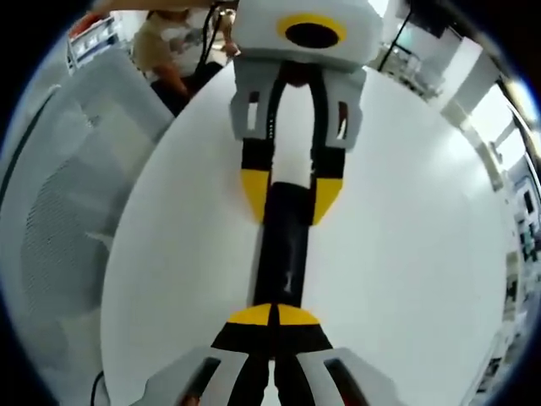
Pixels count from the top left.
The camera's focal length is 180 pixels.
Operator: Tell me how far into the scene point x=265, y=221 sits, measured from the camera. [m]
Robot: Maybe 0.151 meters.
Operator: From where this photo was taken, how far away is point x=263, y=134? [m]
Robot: The camera is 0.111 meters from point x=263, y=134.
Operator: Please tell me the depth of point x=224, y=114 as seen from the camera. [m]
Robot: It's about 0.204 meters away.
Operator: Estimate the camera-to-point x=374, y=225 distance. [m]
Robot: Its depth is about 0.170 meters.
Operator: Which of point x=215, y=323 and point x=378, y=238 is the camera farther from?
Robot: Point x=378, y=238 is farther.
